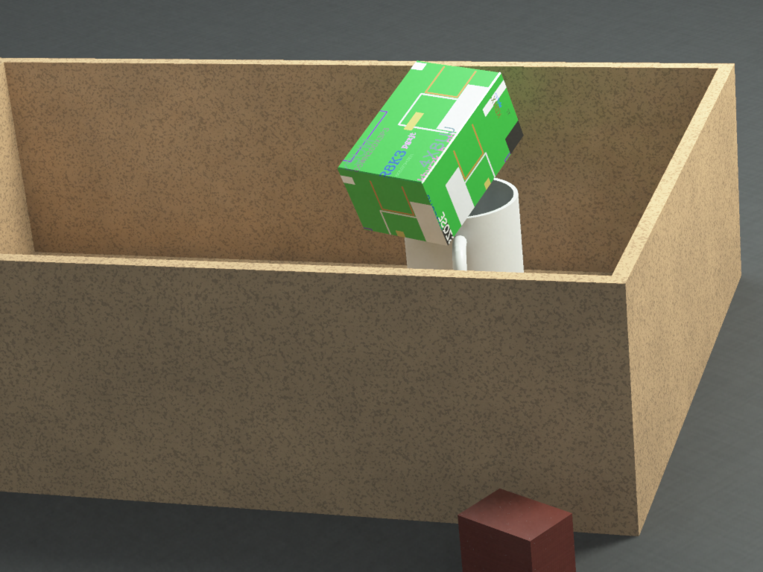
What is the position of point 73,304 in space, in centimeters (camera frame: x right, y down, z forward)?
(-19.6, 1.2, 148.1)

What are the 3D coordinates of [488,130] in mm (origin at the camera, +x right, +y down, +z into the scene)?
(77, -112, 1670)

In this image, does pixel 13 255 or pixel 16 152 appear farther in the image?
pixel 16 152

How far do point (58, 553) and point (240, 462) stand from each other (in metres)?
0.129

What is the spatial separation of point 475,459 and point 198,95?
515 millimetres

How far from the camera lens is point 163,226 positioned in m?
1.896

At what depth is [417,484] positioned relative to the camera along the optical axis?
1460 mm

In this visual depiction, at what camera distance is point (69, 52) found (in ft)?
8.091

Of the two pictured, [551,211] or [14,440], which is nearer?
[14,440]

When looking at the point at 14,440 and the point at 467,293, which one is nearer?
the point at 467,293

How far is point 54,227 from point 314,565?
590 mm

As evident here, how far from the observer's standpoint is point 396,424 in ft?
4.745

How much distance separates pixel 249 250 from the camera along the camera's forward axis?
6.172 feet

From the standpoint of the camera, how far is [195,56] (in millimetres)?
2413

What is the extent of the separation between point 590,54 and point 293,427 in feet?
3.040

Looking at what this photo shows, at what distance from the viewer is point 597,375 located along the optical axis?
1.390m

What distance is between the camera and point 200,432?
1.492 m
